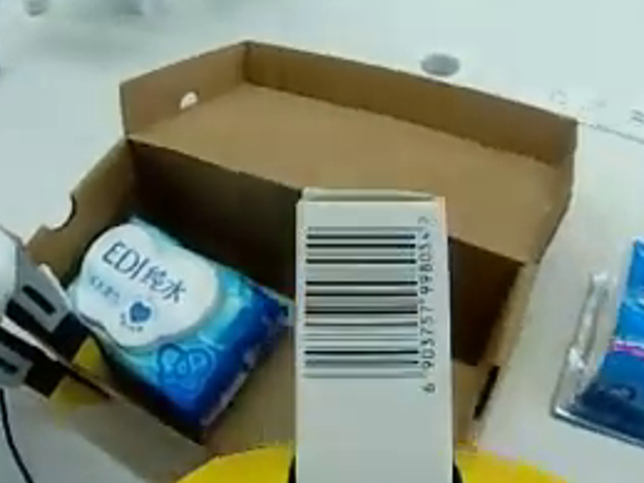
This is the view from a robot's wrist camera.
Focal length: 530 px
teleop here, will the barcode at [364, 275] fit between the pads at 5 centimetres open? Yes.
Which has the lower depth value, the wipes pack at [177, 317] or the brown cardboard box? The wipes pack.
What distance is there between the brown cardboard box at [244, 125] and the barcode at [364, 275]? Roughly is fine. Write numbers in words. Thirty centimetres.
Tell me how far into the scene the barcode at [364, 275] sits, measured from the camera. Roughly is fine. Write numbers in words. Ten centimetres.
